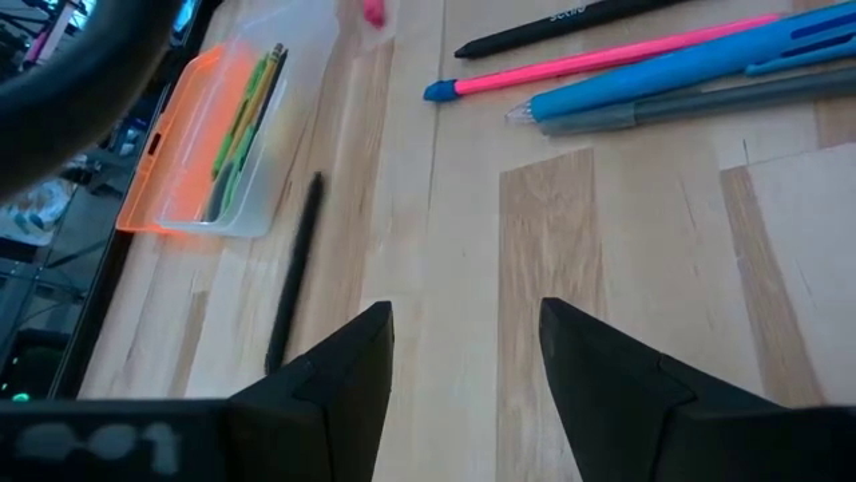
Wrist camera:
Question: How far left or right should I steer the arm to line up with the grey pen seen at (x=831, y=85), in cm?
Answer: Probably 12.2 centimeters right.

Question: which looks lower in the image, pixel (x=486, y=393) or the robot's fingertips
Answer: Pixel (x=486, y=393) is lower in the image.

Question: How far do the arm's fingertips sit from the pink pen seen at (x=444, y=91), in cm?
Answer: Approximately 18.0 centimeters.

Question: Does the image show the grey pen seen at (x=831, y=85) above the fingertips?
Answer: Yes.

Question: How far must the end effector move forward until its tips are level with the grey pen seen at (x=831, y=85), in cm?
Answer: Looks like 5.6 centimeters.

